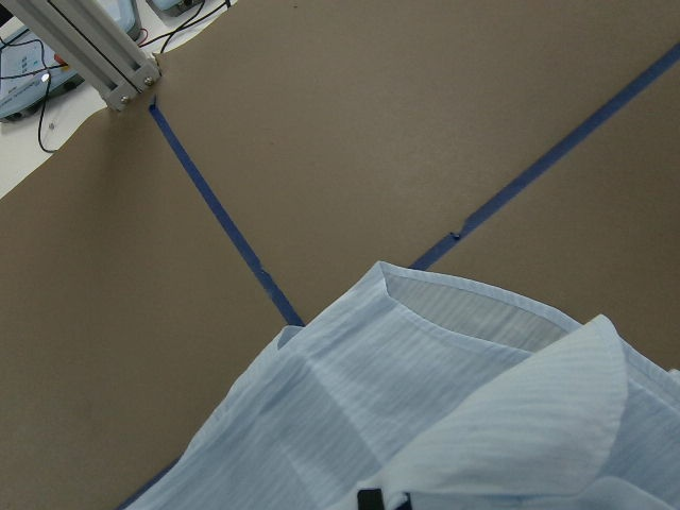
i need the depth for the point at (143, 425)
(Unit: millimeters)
363 mm
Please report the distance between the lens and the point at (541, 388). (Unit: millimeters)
194 mm
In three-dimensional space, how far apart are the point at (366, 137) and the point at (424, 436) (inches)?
10.6 in
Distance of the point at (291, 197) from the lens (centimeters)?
40.7 cm
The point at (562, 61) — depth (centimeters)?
36.8 cm
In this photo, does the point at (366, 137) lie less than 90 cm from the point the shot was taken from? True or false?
true
